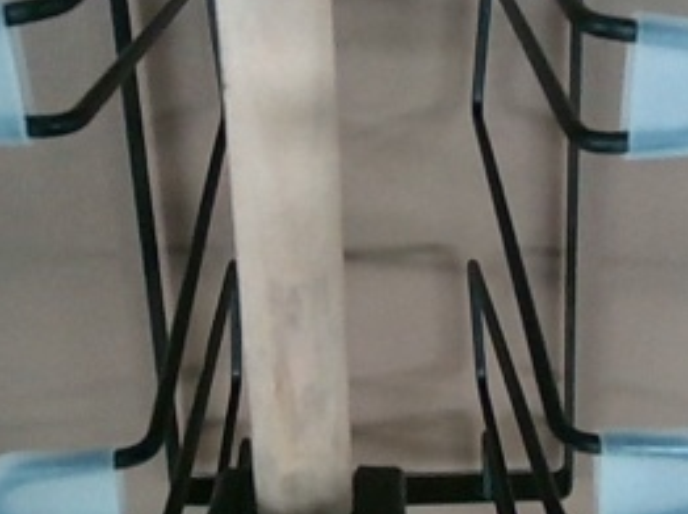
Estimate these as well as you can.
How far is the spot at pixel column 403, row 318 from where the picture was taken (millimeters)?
328 millimeters
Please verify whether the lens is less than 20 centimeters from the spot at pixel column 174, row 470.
no
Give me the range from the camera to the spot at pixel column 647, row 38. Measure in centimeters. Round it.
14 centimeters
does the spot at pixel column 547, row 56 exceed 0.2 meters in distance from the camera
yes
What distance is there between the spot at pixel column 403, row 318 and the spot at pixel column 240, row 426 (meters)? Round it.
0.07 meters
